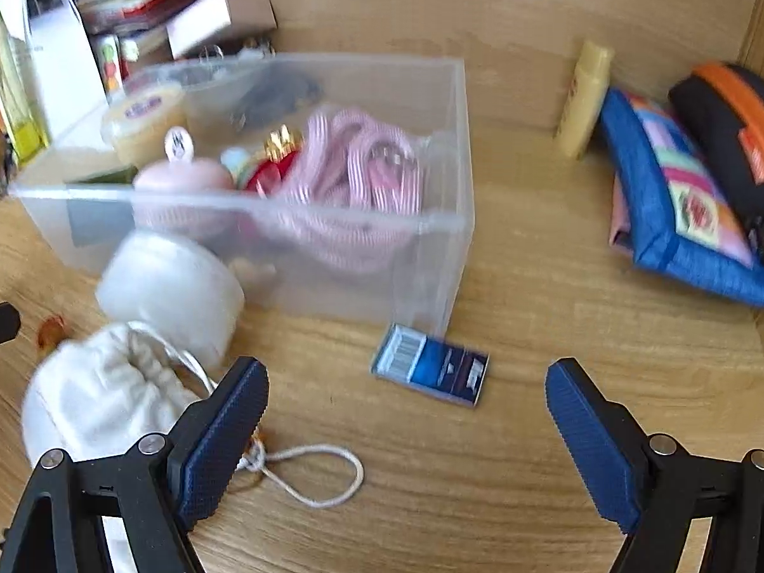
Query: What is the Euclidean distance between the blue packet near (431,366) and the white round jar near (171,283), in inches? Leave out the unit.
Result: 4.5
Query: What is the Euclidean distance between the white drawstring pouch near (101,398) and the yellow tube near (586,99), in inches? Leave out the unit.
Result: 13.3
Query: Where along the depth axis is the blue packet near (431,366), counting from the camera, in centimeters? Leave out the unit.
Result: 16.6
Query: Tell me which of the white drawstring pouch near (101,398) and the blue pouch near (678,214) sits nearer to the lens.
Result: white drawstring pouch
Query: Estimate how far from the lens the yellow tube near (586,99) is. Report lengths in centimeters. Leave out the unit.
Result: 25.8
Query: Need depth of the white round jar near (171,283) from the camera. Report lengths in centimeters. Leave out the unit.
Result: 13.2
